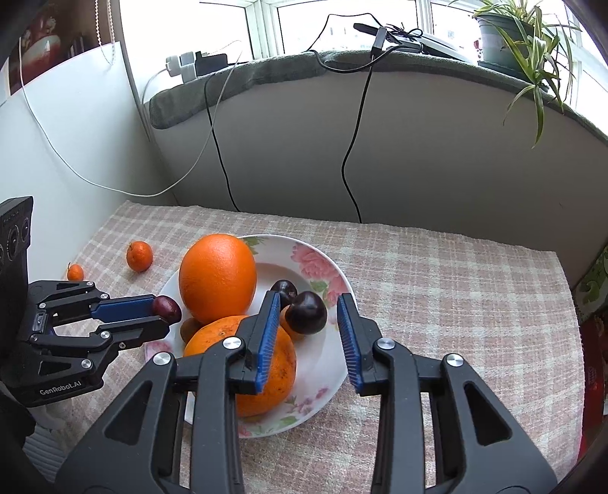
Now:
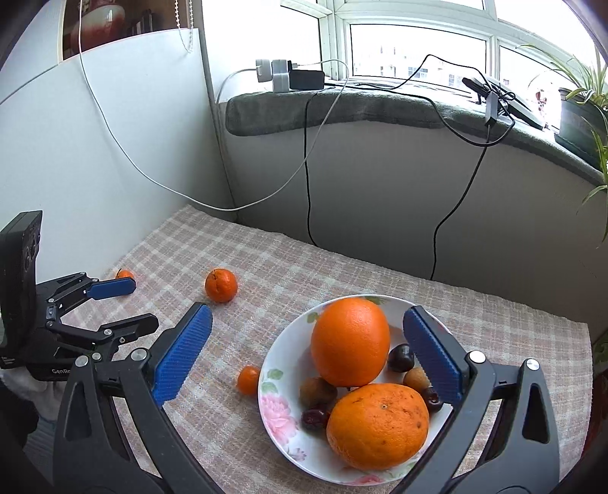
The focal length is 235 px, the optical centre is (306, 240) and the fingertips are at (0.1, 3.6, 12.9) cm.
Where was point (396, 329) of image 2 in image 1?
[278, 267]
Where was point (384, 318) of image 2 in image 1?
[251, 251]
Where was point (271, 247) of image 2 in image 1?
[184, 217]
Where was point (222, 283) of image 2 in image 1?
[136, 252]
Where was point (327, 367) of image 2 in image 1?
[187, 303]
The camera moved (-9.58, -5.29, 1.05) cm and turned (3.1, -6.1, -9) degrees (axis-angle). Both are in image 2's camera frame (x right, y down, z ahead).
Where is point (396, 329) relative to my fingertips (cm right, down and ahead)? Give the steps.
Same point in image 1: (278, 267)
Lens distortion: too large to triangulate
Estimated depth ~ 20.4 cm
Right of the camera ~ 8.8 cm
Down from the camera ~ 8.7 cm
Offset = (right, down, depth) - fingertips = (8.8, 8.7, 20.4) - (0.1, 3.6, 12.9) = (8.7, 5.1, 7.5) cm
Would closing now pinch that exact spot? no
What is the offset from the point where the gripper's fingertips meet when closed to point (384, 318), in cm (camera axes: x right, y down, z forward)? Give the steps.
Same point in image 1: (251, 251)
Lens distortion: too large to triangulate
Estimated depth ~ 17.1 cm
Right of the camera ~ 6.2 cm
Down from the camera ~ 6.2 cm
Offset = (right, down, depth) - fingertips = (6.2, 6.2, 17.1) - (0.1, 3.6, 12.9) = (6.1, 2.6, 4.2) cm
Would closing now pinch that exact spot? no
